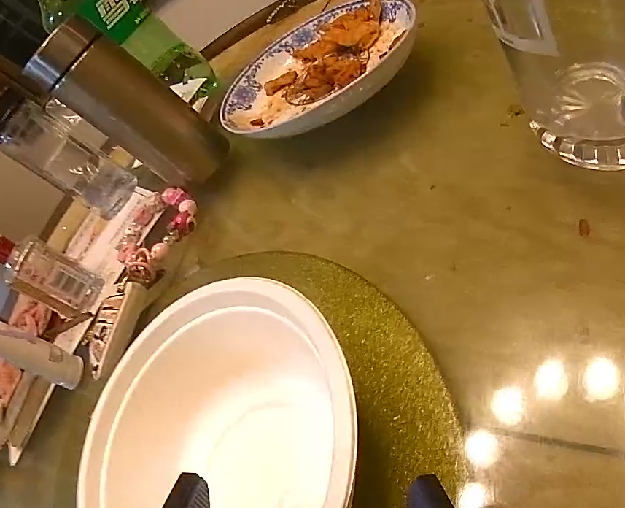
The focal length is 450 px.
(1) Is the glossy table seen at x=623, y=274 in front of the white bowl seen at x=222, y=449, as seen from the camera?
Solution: yes
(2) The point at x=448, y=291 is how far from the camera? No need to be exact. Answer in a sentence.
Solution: As far as I can tell, the point at x=448, y=291 is 0.22 metres from the camera.
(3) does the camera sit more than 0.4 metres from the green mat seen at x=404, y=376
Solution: no
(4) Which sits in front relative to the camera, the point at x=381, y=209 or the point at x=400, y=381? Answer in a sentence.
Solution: From the camera's viewpoint, the closer of the point at x=381, y=209 and the point at x=400, y=381 is the point at x=400, y=381.
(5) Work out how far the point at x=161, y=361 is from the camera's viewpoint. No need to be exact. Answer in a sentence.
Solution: In this image, the depth of the point at x=161, y=361 is roughly 0.20 metres.
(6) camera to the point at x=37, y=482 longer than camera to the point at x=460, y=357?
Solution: yes
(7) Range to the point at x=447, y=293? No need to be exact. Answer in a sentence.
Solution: Looking through the camera, the point at x=447, y=293 is about 0.22 metres away.
